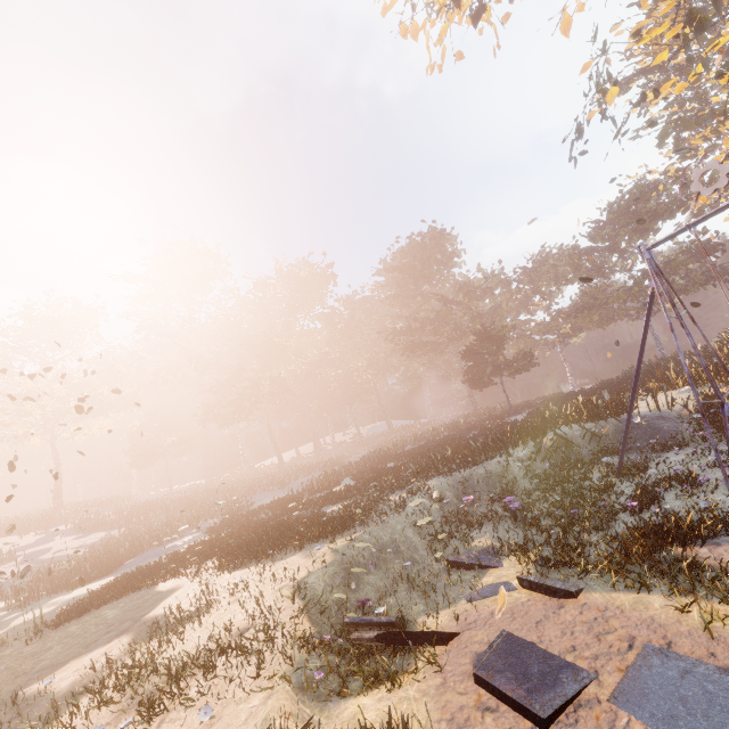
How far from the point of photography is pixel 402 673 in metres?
5.85

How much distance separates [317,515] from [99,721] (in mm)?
9709

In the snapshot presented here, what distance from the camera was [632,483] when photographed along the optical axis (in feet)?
35.5

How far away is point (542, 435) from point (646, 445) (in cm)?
389

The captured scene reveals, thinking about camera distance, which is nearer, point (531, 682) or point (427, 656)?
point (531, 682)

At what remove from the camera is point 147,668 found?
702 cm

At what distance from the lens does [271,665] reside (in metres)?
6.52

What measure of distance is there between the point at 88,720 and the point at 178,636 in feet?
6.48

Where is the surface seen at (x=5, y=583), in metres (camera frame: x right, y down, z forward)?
(-22.60, 13.79, 22.92)

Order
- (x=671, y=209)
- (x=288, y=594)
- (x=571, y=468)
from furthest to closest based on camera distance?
(x=671, y=209)
(x=571, y=468)
(x=288, y=594)

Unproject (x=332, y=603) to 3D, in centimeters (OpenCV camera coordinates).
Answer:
(-75, 552, 844)

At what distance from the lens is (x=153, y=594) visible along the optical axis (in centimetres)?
1291

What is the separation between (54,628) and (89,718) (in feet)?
27.3

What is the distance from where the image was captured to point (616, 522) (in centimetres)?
873

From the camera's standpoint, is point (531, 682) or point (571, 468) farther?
point (571, 468)

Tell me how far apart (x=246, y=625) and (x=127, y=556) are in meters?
23.0

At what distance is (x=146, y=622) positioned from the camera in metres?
10.8

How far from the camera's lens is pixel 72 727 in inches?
248

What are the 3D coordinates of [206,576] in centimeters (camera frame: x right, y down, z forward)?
(-555, 747, 1281)

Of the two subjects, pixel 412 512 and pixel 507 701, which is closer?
pixel 507 701

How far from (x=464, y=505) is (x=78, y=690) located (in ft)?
37.4

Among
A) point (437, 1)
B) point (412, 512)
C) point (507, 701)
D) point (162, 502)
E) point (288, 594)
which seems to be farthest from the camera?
point (162, 502)

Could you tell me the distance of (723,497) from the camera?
26.9 ft
